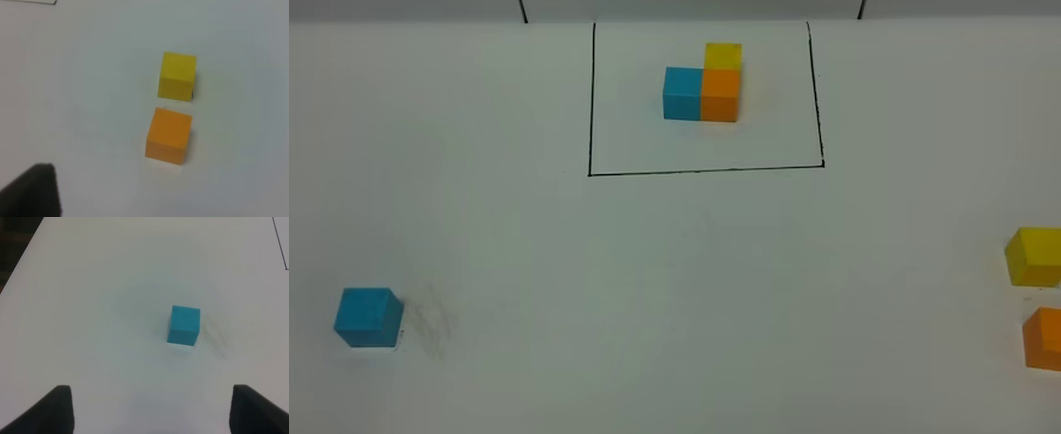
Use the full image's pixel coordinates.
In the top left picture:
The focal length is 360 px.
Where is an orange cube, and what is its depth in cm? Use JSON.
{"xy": [169, 135], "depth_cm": 36.6}
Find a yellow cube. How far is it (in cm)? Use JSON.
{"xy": [176, 76], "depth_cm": 41.0}
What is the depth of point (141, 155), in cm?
38.6
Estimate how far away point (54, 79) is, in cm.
43.7
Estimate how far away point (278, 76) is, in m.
0.478
